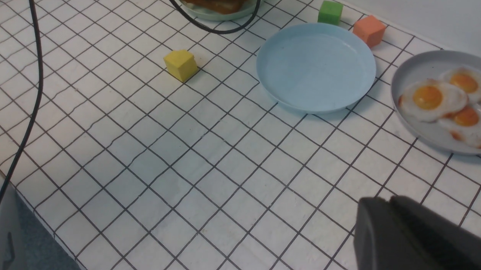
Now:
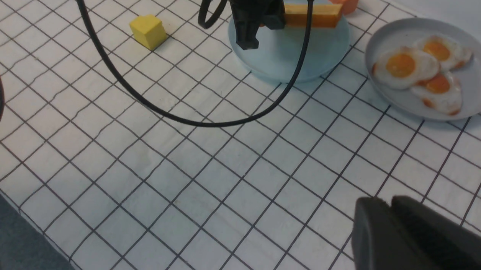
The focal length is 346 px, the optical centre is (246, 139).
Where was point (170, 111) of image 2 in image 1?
[199, 140]
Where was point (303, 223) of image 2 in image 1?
[330, 257]
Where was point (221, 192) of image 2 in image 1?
[248, 223]
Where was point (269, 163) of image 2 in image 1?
[295, 193]
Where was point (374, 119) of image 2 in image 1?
[402, 151]
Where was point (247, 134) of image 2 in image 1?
[274, 164]
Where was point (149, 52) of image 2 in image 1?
[181, 84]
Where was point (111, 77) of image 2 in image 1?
[145, 108]
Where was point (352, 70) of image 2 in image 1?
[378, 102]
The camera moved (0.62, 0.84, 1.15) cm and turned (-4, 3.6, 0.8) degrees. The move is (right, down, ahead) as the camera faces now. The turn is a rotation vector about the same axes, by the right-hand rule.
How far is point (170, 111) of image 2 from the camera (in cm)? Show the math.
In image 1: (199, 140)
Lens distortion: small
Without the rotation = (199, 140) rotated by (4, -3.6, -0.8) degrees = (176, 117)
Disparity in x = 176 - 170 = 6 px, too small to triangulate
Depth by eye ≈ 49.4 cm
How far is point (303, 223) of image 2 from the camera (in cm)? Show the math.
In image 1: (330, 257)
Lens distortion: small
Without the rotation = (330, 257) rotated by (4, -3.6, -0.8) degrees = (307, 228)
Disparity in y = 228 - 223 = 5 px, too small to triangulate
Depth by eye ≈ 41.8 cm
